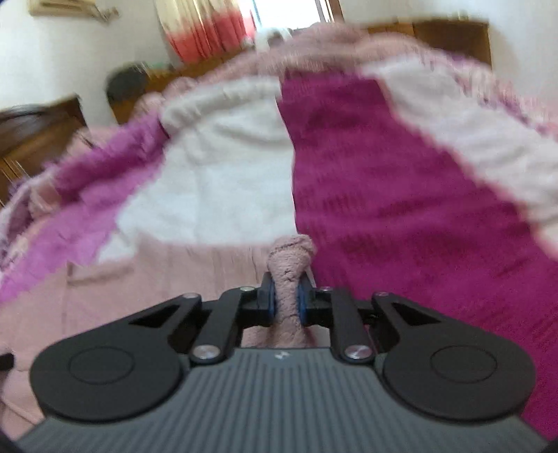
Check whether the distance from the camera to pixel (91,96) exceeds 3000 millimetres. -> no
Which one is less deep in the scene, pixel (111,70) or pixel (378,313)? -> pixel (378,313)
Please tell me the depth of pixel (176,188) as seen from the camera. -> 376 millimetres
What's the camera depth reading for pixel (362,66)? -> 573 millimetres
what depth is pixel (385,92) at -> 372 millimetres
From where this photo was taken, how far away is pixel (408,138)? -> 292 millimetres
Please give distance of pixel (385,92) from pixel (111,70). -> 2827 millimetres
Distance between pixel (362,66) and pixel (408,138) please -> 406 millimetres
